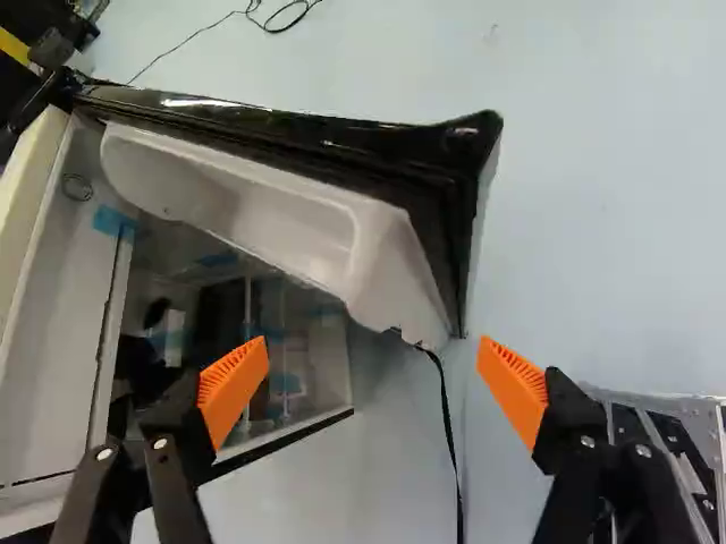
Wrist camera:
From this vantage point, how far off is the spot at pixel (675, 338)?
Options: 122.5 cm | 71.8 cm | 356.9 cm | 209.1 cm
71.8 cm
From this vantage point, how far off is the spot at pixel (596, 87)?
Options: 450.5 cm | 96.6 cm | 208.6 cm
96.6 cm
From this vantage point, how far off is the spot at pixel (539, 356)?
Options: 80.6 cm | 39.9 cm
80.6 cm
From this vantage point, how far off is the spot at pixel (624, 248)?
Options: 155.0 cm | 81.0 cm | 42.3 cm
81.0 cm
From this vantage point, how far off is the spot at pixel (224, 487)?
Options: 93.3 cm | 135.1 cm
93.3 cm
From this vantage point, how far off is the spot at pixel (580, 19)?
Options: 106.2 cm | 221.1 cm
106.2 cm
